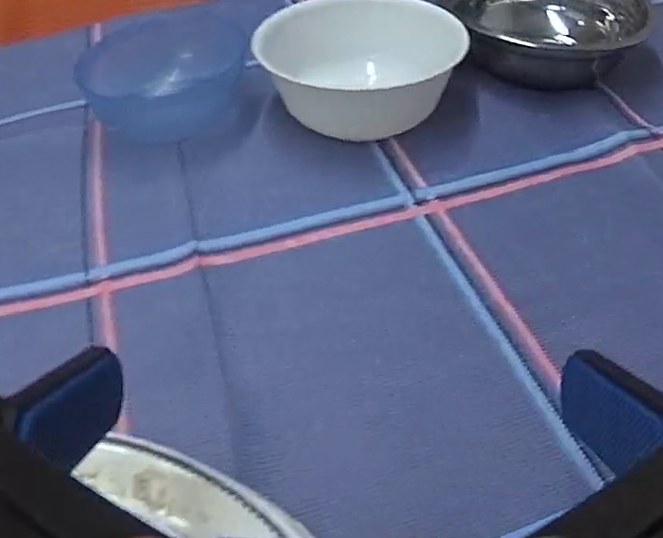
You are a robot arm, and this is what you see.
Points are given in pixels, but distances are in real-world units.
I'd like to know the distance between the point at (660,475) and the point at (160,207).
around 0.29 metres
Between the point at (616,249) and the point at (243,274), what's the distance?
around 0.17 metres
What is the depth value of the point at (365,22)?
around 0.39 metres
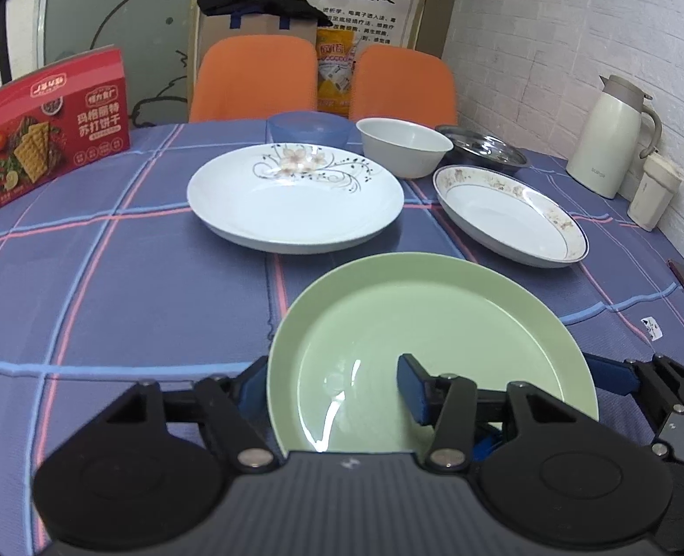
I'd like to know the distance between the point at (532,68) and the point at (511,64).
around 0.11 metres
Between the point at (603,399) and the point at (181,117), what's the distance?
around 1.63 metres
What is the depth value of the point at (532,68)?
around 0.72 metres
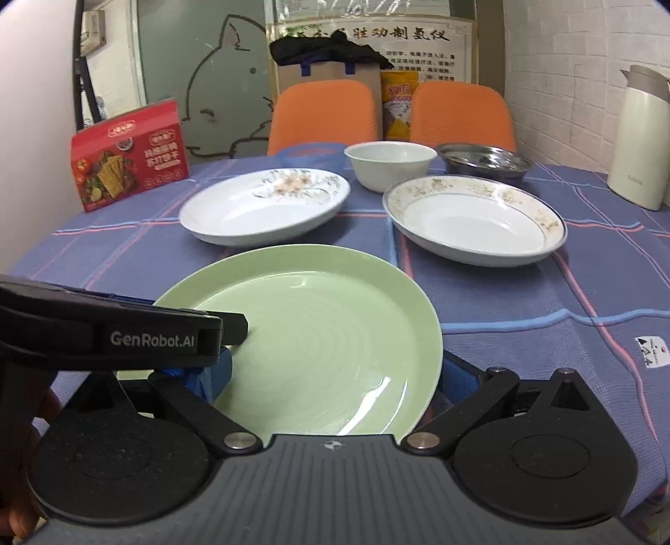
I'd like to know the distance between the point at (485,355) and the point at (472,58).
around 1.47 metres
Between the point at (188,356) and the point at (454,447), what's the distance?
around 0.08 metres
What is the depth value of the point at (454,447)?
around 0.06 metres
